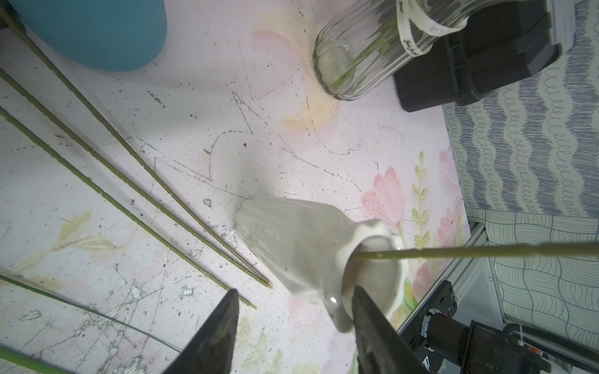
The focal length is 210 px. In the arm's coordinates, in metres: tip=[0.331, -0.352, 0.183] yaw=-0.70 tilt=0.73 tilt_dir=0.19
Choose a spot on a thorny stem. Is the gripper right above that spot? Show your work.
Thorny stem: at (123, 142)
Where the gripper would land: (225, 239)
Gap right in the image ~ -0.093 m
Gap up in the image ~ 0.092 m
Image right, in the arm's axes = (cos(yaw), sin(yaw)) = (cos(-0.70), sin(-0.70)) = (0.765, -0.644)
Image up, in the arm's axes = (-sin(yaw), cos(yaw)) = (0.644, 0.765)
Move = gap right * image right + gap up * image up = -0.093 * (0.765, -0.644) + 0.092 * (0.644, 0.765) = (-0.012, 0.130) m
New position = tip + move = (0.331, -0.352) + (-0.012, 0.130) = (0.319, -0.222) m
Distance to move = sqrt((-0.012)**2 + 0.130**2) = 0.131 m
Lined up (within 0.02 m)? 0.131 >= 0.02, so no
